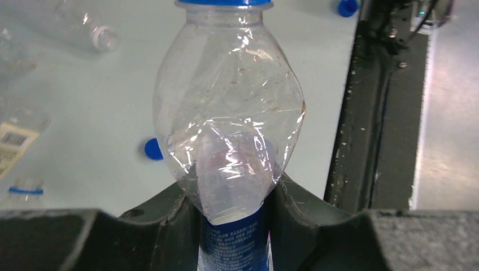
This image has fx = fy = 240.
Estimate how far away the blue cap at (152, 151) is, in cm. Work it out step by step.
Physical span ≈ 2.8 cm
Opposite edges: (149, 141), (155, 160)
Span in the image = √((155 - 149)² + (160 - 141)²) = 20 px
Distance = focal length · physical span / span in the image = 240 · 2.8 / 20 = 33.6 cm
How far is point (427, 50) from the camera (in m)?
0.397
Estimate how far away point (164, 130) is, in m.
0.084
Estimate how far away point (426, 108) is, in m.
0.377
